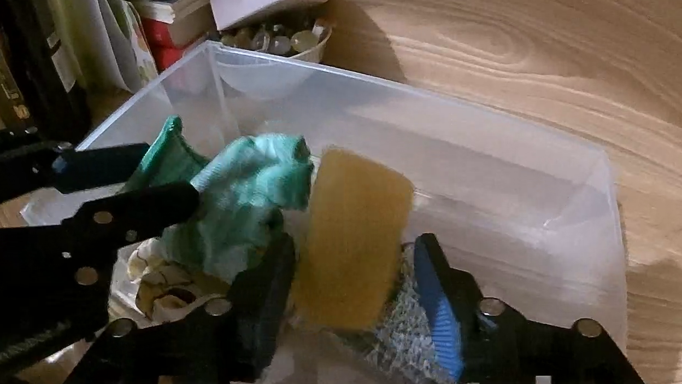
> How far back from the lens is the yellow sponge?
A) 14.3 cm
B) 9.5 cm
A) 14.3 cm
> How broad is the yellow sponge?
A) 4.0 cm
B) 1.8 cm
A) 4.0 cm
